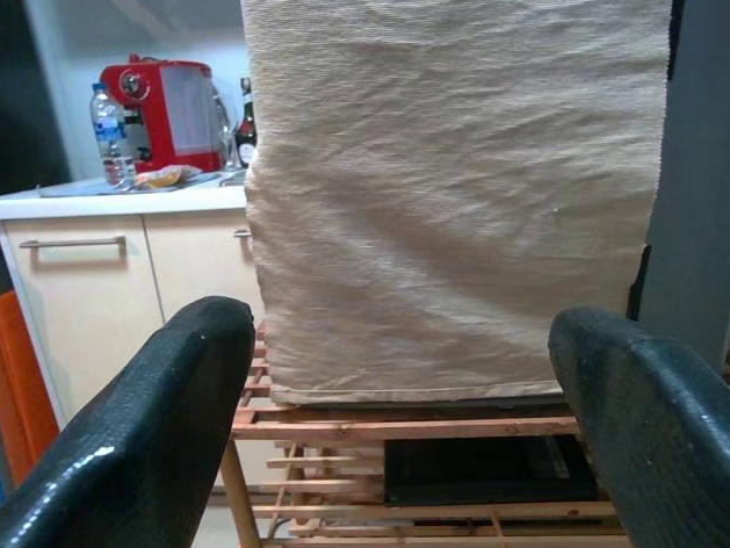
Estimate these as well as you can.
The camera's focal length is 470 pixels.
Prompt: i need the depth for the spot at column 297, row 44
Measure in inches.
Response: About 13.9 inches.

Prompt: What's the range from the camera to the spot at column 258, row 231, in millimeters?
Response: About 410 millimeters.

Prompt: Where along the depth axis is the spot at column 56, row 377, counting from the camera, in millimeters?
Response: About 1042 millimeters.

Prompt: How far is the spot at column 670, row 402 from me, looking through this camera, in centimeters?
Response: About 6.3 centimeters.

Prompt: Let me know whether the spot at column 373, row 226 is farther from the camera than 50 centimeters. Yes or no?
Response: No.

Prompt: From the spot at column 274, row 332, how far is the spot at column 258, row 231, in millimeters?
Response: About 101 millimeters.

